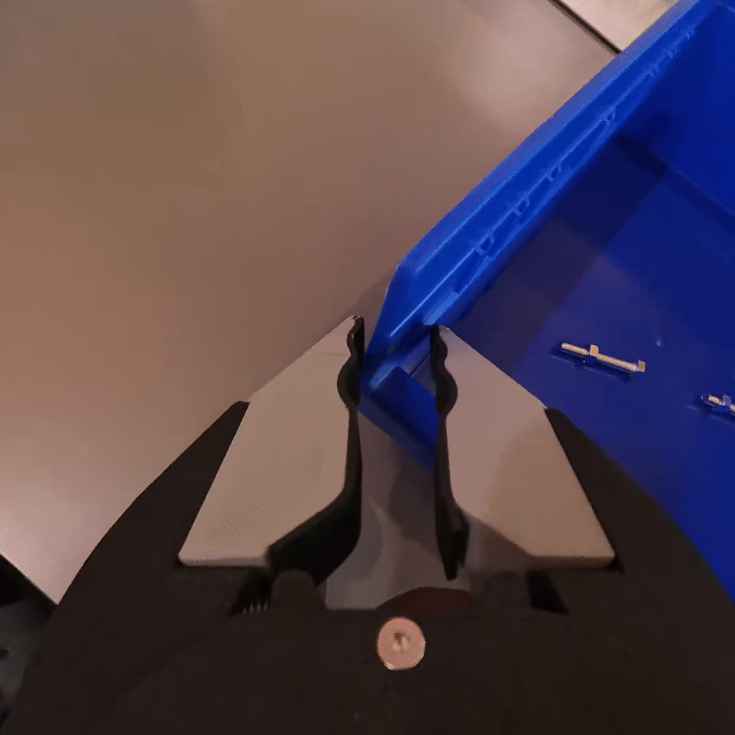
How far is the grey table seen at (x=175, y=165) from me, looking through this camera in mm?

218 millimetres

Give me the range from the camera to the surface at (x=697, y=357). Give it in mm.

207 millimetres

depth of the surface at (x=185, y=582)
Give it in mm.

63 millimetres

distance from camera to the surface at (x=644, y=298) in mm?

217 millimetres

